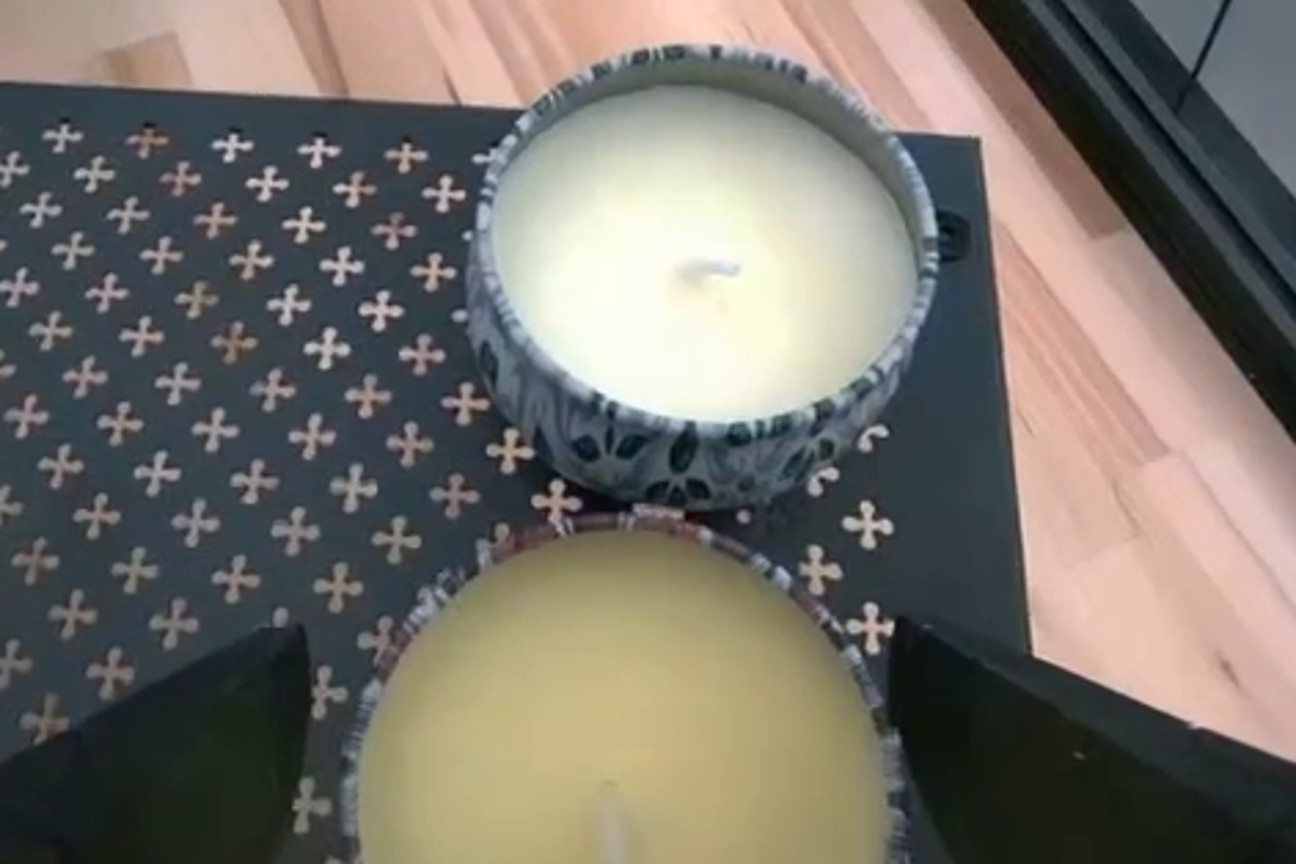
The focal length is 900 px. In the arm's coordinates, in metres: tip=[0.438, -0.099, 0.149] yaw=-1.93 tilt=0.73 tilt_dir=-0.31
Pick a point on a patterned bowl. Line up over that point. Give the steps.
Patterned bowl: at (645, 455)
Going straight down, the gripper lands at: (608, 653)
Gap right in the image ≈ 0.004 m
Gap up in the image ≈ 0.023 m
Image right, in the arm's axes = (cos(yaw), sin(yaw)) = (cos(-1.93), sin(-1.93)) = (-0.352, -0.936)
Image up, in the arm's axes = (-sin(yaw), cos(yaw)) = (0.936, -0.352)
Move = gap right × image right + gap up × image up = 0.004 × (-0.352, -0.936) + 0.023 × (0.936, -0.352) = (0.020, -0.012) m
Goal = tip + move = (0.438, -0.099) + (0.020, -0.012) = (0.458, -0.111) m
Distance to move = √(0.020² + (-0.012)²) = 0.023 m
Lined up to begin with (within 0.02 m)? 0.023 ≥ 0.02, so no
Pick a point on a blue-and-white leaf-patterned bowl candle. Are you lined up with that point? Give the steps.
Blue-and-white leaf-patterned bowl candle: at (700, 279)
Going straight down, the gripper lands at: (608, 653)
Gap right in the image ≈ 0.013 m
Gap up in the image ≈ 0.045 m
Image right, in the arm's axes = (cos(yaw), sin(yaw)) = (cos(-1.93), sin(-1.93)) = (-0.352, -0.936)
Image up, in the arm's axes = (-sin(yaw), cos(yaw)) = (0.936, -0.352)
Move = gap right × image right + gap up × image up = 0.013 × (-0.352, -0.936) + 0.045 × (0.936, -0.352) = (0.038, -0.028) m
Goal = tip + move = (0.438, -0.099) + (0.038, -0.028) = (0.476, -0.127) m
Distance to move = √(0.038² + (-0.028)²) = 0.047 m
Lined up (within 0.02 m)? 0.047 ≥ 0.02, so no
